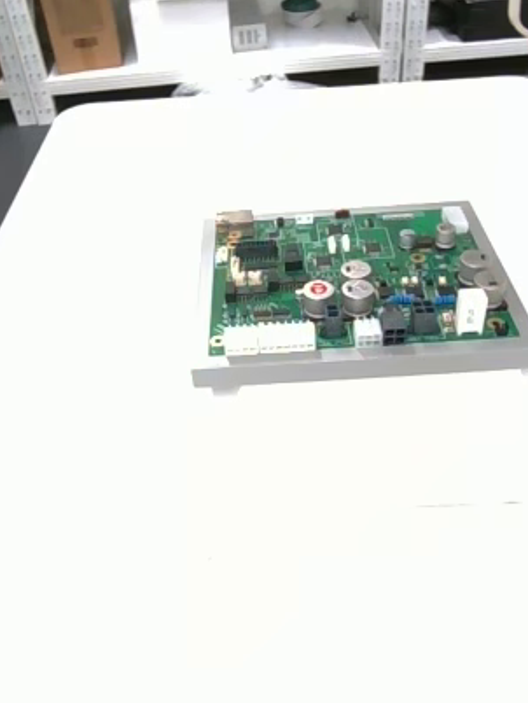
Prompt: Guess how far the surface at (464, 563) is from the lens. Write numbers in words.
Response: Forty-five centimetres

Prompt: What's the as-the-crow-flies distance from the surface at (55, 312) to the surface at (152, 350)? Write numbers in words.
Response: Twelve centimetres

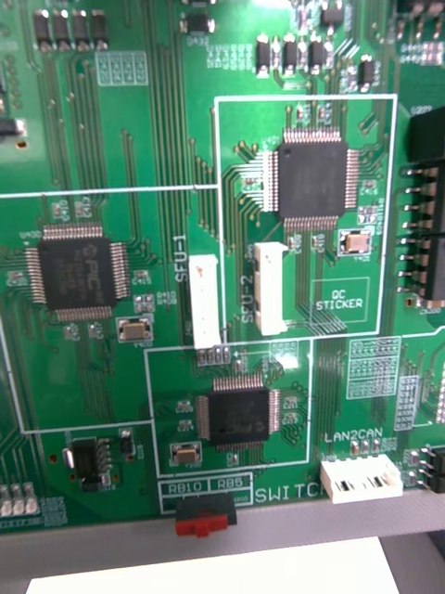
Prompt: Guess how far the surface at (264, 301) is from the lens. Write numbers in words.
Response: Five centimetres

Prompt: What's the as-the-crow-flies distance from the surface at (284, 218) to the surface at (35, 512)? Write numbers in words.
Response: Six centimetres

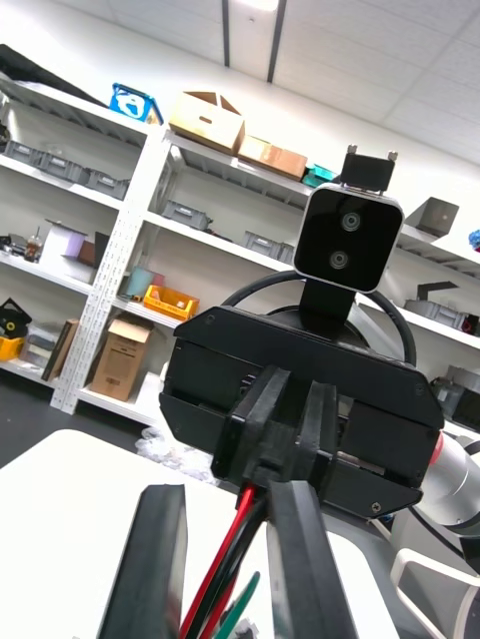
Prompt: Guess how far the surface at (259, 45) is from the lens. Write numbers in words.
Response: Two hundred twenty-seven centimetres

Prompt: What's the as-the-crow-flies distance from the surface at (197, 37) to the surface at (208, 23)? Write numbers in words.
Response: Eighteen centimetres

